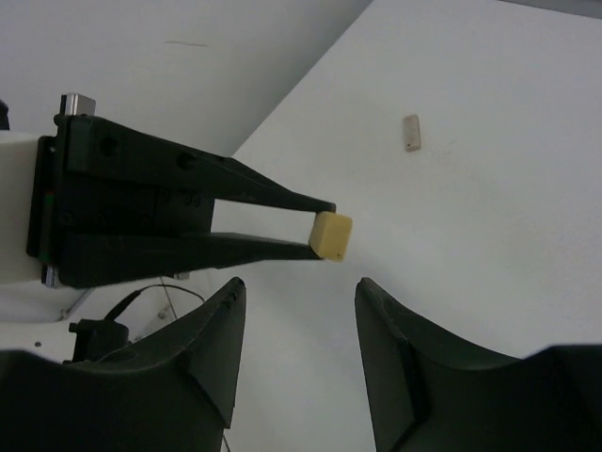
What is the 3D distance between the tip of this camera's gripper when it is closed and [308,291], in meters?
0.35

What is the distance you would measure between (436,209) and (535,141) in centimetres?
13.2

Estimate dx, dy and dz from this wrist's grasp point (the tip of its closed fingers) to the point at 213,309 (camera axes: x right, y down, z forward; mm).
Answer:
(-24, 0, -42)

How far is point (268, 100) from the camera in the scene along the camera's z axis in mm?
787

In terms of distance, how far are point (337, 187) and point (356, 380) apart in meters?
0.27

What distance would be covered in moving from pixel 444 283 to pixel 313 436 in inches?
8.86

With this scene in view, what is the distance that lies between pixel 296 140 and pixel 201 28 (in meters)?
0.26

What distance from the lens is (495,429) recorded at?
47mm

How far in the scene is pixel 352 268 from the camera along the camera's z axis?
476 mm

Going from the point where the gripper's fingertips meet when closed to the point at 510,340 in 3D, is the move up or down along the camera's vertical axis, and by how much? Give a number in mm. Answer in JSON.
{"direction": "down", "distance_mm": 84}

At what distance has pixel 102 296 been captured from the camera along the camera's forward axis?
2.434ft

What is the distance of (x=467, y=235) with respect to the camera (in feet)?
1.36

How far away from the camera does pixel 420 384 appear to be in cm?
6.5

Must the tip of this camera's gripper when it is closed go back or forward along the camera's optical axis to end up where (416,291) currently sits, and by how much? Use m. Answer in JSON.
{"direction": "forward", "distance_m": 0.272}

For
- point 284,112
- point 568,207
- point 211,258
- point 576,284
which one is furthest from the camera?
point 284,112

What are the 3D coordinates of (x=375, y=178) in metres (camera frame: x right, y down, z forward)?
(0.098, -0.070, 0.516)

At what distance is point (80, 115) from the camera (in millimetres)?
146

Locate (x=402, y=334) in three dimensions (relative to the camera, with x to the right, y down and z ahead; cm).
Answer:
(2.3, 2.5, 8.7)

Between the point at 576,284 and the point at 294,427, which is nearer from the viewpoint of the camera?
the point at 576,284

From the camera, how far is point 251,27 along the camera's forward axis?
68.6 cm

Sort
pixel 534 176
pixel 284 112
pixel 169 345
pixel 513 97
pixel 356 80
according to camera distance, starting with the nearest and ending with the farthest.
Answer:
pixel 169 345 → pixel 534 176 → pixel 513 97 → pixel 356 80 → pixel 284 112

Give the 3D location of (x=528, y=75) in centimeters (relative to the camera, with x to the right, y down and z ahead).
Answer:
(27.8, -19.0, 45.6)

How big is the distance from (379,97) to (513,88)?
18.7 cm

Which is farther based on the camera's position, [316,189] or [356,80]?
[356,80]

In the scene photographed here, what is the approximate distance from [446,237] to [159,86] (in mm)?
555

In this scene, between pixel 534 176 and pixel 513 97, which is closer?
pixel 534 176

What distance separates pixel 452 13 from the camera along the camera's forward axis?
0.56 m
